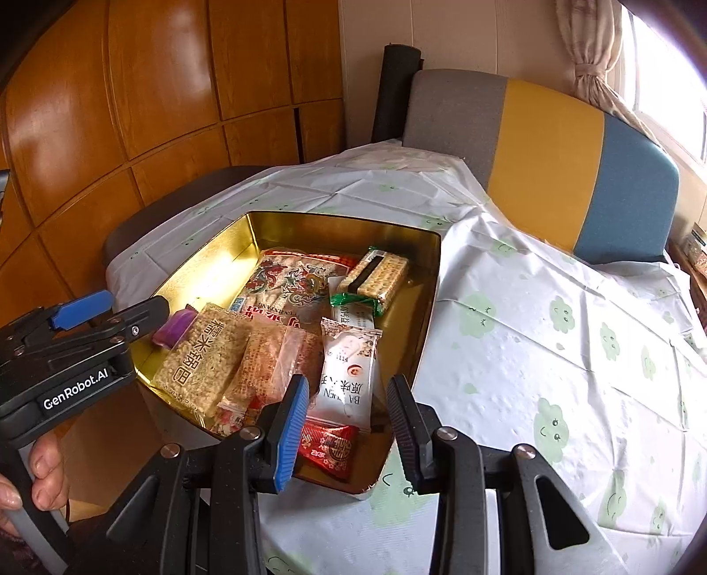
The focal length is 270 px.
Prompt: Out of the tin at (345, 230) and the white packet at (349, 376), which one is the farther away?
a. the white packet b. the tin
Response: b

Prompt: Give me the depth of the red packet at (327, 447).
a. 0.160 m b. 0.283 m
Response: a

Prompt: Does the camera see the spot at pixel (545, 424) at a greater distance than the spot at pixel (339, 116)?
a. Yes b. No
Response: b

Prompt: Check: the spot at pixel (258, 401) nearer than 0.3 m to camera?
a. Yes b. No
Response: a

Prompt: i need the depth for the spot at pixel (366, 404)
a. 0.339 m b. 0.096 m c. 0.180 m
Response: c

Prompt: Is the spot at pixel (529, 230) nearer to the camera than the spot at pixel (535, 408), or the other way round?
a. the spot at pixel (535, 408) b. the spot at pixel (529, 230)
Response: a

Prompt: What distance separates the red packet at (327, 447) from the white packet at (349, 376)?
a. 0.097 m b. 0.054 m
Response: b

